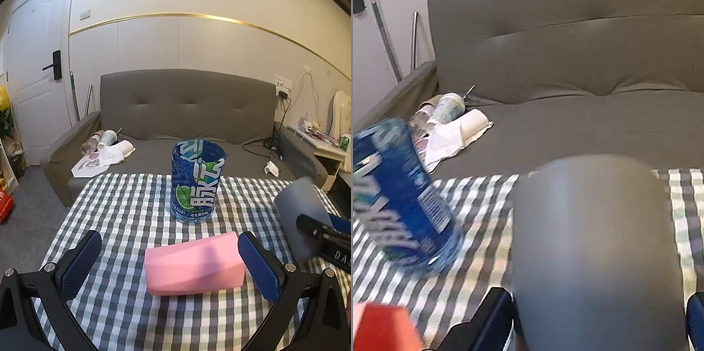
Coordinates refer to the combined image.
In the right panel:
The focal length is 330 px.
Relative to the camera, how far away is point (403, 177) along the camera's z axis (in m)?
0.202

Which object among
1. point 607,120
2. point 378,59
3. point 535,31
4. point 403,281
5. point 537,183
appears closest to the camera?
point 537,183

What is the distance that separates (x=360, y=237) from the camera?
315 millimetres

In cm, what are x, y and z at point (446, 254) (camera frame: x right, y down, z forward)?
(-6.5, 5.8, 24.1)

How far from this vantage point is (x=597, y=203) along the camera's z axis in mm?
96

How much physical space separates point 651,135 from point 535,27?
1.664 ft

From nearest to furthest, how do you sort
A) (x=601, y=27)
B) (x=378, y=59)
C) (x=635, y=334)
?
(x=635, y=334) < (x=601, y=27) < (x=378, y=59)

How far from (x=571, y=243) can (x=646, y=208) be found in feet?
0.092

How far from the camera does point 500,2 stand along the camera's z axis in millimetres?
934

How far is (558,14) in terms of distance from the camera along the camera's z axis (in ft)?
2.935

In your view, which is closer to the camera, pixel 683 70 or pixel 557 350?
pixel 557 350

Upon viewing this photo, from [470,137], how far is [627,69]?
486mm

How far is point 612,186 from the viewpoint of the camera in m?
0.099

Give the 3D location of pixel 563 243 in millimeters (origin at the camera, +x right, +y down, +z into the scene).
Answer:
(10, 20, 95)

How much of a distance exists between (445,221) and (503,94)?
34.56 inches

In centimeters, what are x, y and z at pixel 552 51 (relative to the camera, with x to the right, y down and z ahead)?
(6.0, -37.8, 94.7)

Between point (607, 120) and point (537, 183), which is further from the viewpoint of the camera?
point (607, 120)

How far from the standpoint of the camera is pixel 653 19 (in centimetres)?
80.1

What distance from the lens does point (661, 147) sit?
0.649 meters

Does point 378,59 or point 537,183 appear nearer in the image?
point 537,183

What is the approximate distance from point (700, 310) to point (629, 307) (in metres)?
0.024

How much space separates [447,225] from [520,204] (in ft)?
0.477

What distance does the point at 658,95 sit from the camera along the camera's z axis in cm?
85.5
